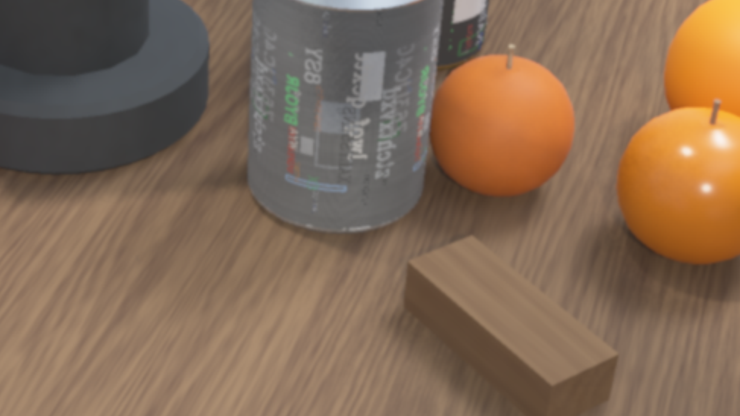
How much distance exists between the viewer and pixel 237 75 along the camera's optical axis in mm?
739

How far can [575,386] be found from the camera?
0.55 m

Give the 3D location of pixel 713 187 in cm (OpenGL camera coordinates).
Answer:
(13.0, 0.8, -60.6)

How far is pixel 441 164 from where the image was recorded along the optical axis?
0.66 m

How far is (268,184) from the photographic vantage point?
25.16 inches

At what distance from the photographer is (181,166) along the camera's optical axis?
675 mm

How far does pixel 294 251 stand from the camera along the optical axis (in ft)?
2.07

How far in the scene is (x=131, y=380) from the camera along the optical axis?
0.56 metres

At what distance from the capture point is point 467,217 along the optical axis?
0.66 metres

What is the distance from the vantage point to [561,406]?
0.56 metres
